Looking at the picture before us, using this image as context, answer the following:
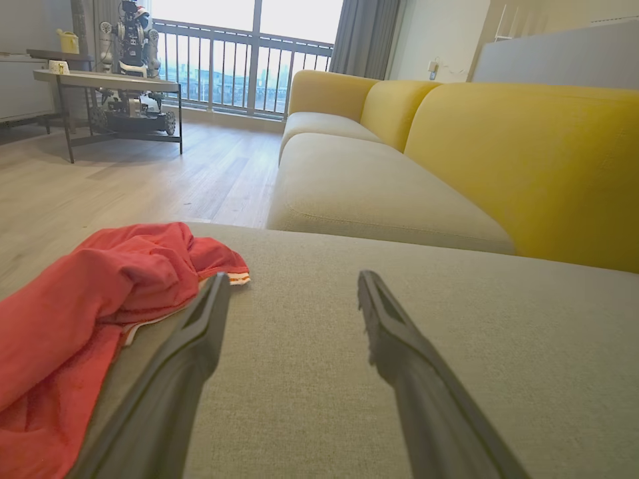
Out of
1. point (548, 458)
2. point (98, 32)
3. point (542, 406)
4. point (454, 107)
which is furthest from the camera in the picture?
point (98, 32)

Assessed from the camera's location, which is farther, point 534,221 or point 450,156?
point 450,156

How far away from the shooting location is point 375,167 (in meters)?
1.08

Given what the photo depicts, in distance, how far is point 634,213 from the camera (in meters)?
0.70

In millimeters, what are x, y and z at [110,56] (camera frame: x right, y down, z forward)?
(-1582, -1402, 2349)

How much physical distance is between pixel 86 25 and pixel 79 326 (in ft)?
11.81

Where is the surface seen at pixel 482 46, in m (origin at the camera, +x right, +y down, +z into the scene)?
(0.850, -1.011, 1.783)

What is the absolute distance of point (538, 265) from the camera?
0.54 m

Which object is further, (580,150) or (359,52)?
(359,52)

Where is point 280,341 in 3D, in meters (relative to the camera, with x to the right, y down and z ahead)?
(-0.034, 0.090, 0.281)

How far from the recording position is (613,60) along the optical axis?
3.284 ft

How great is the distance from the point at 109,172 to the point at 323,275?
1.79 m

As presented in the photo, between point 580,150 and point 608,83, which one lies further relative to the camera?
point 608,83

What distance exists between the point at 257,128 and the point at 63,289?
3.86 metres

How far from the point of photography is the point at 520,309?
0.39m

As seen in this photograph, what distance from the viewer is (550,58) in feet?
4.18

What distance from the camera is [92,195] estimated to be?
1.41m

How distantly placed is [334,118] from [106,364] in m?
2.43

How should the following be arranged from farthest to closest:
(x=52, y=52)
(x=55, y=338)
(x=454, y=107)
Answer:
(x=52, y=52) → (x=454, y=107) → (x=55, y=338)

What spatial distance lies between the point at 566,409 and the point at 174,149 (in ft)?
8.51

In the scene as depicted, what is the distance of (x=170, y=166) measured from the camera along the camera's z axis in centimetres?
196.9

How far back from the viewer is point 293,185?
0.84 metres

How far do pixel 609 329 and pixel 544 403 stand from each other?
18.9cm
